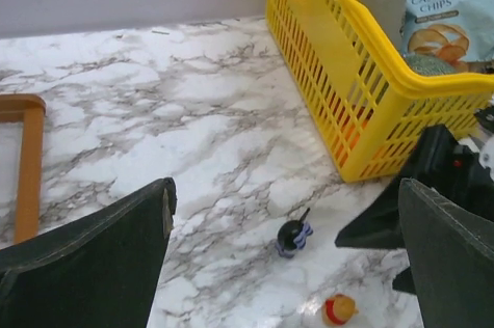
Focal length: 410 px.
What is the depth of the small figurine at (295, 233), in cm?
46.7
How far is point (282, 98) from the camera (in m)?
0.664
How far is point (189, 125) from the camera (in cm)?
58.3
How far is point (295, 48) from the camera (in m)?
0.654
